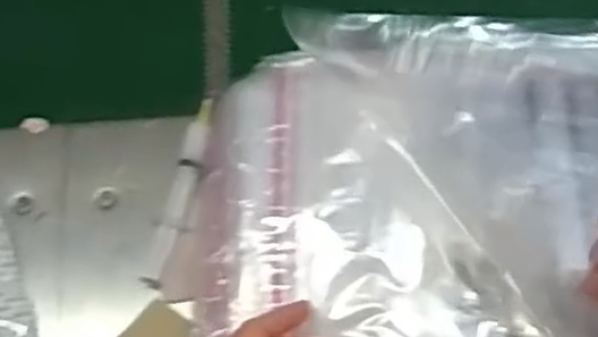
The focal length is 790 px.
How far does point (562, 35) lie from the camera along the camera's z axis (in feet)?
1.81

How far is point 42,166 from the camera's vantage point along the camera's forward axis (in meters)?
0.59

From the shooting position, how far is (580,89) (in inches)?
20.52

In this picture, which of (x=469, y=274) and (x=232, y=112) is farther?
(x=232, y=112)

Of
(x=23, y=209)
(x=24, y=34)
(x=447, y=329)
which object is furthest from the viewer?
(x=24, y=34)

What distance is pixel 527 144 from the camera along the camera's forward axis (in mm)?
513

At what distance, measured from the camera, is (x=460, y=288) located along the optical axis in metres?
0.48

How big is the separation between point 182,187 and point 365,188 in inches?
5.36

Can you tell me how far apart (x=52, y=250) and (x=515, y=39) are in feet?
1.17

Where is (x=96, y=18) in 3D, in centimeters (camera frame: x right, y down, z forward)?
(-20.2, -14.9, 82.2)

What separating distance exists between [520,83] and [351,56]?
0.12 metres

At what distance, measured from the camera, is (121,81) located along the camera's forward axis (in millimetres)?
840

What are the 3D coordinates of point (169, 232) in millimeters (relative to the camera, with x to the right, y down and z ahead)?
(-88, 44, 543)

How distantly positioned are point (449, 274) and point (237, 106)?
187 millimetres

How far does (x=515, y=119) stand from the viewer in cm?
52.0

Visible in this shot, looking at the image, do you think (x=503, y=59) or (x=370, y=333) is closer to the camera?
(x=370, y=333)

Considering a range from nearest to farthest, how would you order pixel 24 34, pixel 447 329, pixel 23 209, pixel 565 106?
pixel 447 329, pixel 565 106, pixel 23 209, pixel 24 34

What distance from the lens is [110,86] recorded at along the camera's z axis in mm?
839

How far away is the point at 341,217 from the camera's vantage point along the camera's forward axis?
504mm

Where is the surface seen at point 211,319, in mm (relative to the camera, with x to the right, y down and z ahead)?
(-55, 95, 498)

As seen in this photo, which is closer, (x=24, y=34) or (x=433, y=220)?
(x=433, y=220)

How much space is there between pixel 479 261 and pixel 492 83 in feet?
0.41

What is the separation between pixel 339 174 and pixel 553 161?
0.455 feet
